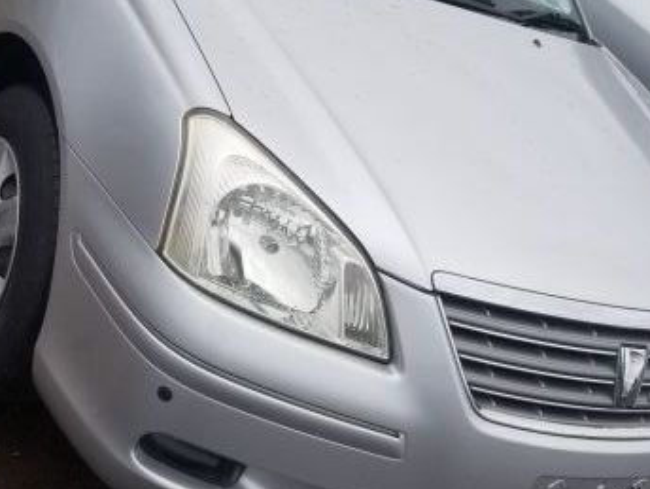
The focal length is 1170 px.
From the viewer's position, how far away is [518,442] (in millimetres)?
2126

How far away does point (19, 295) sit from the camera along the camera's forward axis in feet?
7.72

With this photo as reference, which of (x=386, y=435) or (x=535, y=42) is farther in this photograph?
(x=535, y=42)

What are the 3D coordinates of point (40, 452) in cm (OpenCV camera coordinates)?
(-64, 47, 266)

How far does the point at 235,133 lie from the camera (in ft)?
6.96

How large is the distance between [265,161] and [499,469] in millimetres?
695

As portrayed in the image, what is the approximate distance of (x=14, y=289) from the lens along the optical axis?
2369 mm

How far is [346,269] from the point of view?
208 centimetres

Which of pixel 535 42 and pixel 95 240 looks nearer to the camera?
pixel 95 240

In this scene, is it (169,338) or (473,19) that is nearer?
(169,338)

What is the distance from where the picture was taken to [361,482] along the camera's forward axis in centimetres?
211

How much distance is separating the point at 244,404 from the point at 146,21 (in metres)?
0.79

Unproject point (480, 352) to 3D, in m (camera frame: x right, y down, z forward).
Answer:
(0.28, 0.19, 2.13)

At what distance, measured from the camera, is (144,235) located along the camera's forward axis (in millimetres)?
2083

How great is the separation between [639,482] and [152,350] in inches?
39.5

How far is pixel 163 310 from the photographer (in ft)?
6.67

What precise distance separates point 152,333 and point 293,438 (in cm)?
31

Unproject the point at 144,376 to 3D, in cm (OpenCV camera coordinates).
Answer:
(-32, 23, 206)

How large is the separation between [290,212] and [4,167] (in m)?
0.82

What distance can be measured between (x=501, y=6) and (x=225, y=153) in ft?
4.31

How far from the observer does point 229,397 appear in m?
2.05
